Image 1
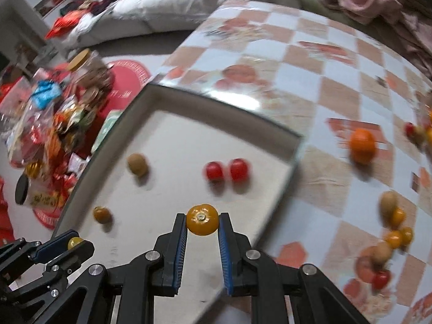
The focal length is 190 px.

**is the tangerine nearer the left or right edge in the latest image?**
right

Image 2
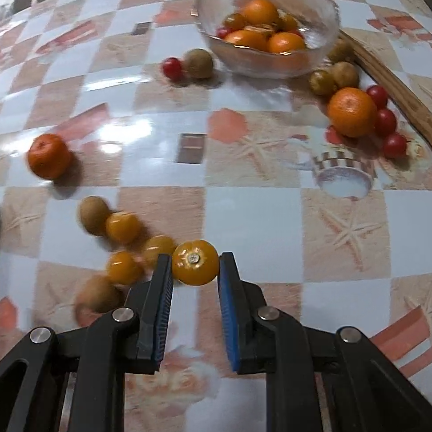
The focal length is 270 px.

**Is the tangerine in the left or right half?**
right

